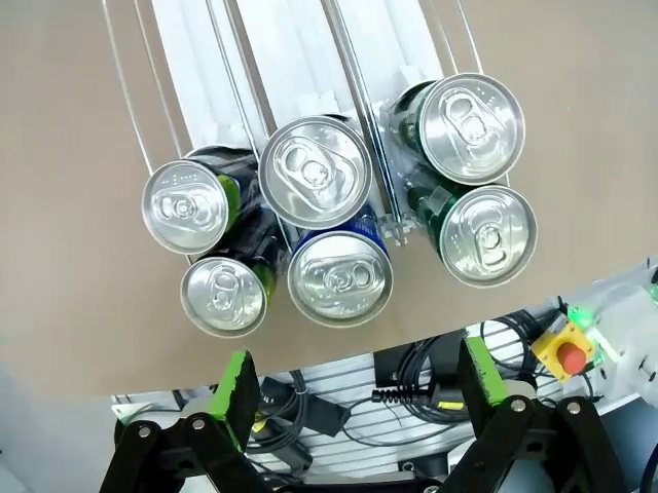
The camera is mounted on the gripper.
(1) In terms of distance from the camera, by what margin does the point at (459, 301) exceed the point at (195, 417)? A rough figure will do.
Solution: About 24 centimeters
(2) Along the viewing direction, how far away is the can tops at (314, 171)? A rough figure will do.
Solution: About 16 centimeters
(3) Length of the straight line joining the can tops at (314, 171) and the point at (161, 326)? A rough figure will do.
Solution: About 29 centimeters
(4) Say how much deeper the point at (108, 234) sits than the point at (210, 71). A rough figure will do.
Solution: About 6 centimeters
